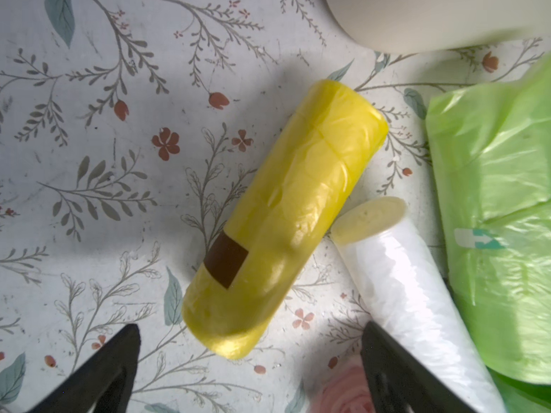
The move that takes the tool tip to the yellow roll at 285,215, in its own frame, is 1.6 cm to the right, 3.5 cm up and 2.8 cm forward.
The axial distance from the jaws to the white roll at 406,301 is 1.9 cm.
Centering the tool tip on the white roll at 406,301 calls for a sideways translation of 7.5 cm to the right.
